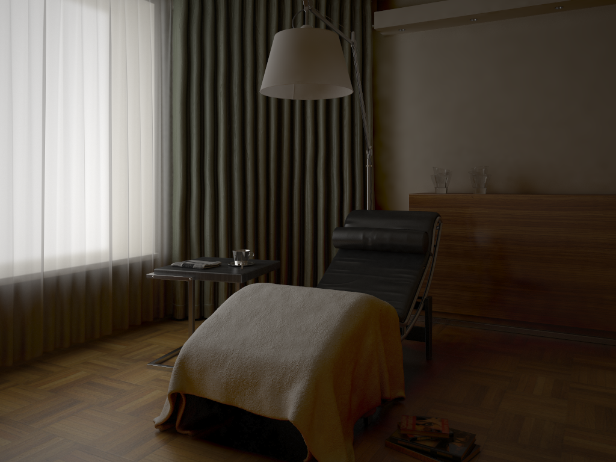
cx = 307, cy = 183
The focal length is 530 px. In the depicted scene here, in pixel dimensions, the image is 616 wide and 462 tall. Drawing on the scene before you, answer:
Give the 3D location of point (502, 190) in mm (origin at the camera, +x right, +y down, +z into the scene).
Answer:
(1420, 57, 3889)

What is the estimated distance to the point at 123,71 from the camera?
11.2 feet

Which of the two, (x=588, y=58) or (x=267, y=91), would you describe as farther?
(x=588, y=58)

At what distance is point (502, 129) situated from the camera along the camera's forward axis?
3.89 meters

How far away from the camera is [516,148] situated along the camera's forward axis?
384 centimetres

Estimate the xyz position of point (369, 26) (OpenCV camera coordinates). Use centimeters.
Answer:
(48, -122, 415)

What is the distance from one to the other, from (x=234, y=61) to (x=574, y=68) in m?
2.38

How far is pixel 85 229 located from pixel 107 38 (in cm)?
118

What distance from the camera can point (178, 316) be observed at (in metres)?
3.73

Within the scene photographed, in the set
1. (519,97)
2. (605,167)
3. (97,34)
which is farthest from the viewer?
(519,97)

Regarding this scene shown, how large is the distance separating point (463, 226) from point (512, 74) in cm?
120

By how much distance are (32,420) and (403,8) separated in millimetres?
3462

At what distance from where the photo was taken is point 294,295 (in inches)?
87.8

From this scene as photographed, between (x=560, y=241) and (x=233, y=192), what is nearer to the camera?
(x=560, y=241)

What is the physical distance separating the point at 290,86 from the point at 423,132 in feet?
5.68

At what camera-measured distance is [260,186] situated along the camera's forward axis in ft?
12.8

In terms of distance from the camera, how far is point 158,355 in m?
3.00

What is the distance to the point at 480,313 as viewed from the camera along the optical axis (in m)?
3.54

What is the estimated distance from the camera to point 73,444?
1974 mm

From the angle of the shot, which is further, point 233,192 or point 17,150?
point 233,192

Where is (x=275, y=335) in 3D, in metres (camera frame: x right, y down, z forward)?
(-0.12, 0.57, 1.98)

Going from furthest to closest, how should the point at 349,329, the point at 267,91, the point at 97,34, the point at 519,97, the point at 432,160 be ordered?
the point at 432,160
the point at 519,97
the point at 97,34
the point at 267,91
the point at 349,329

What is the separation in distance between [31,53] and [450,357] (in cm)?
282
